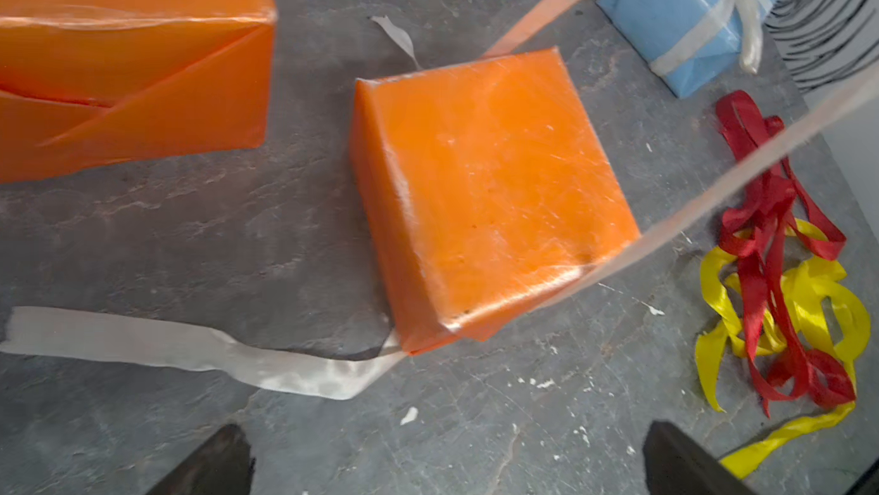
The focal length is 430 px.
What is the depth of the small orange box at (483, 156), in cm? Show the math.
Actual size ≈ 13.3 cm
Edges: (459, 65), (525, 311)
Size in pixels = √((525 - 459)² + (311 - 65)²) = 255 px
Distance from the camera = focal length × actual size / size in pixels = 430 × 13.3 / 255 = 22.4 cm
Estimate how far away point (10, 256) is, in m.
0.203
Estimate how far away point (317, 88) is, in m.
0.295
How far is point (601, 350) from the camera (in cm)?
31.7
